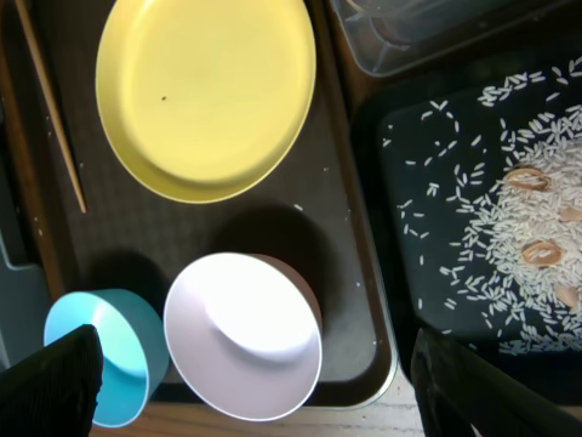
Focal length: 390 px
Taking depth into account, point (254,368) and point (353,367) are 3.0 inches apart.
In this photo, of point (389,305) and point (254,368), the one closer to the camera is point (389,305).
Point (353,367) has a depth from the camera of 11.5 inches.
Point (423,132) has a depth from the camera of 10.1 inches.
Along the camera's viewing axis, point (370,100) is 9.6 inches out.
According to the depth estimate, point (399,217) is 10.5 inches from the camera.
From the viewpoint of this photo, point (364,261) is 10.8 inches away.
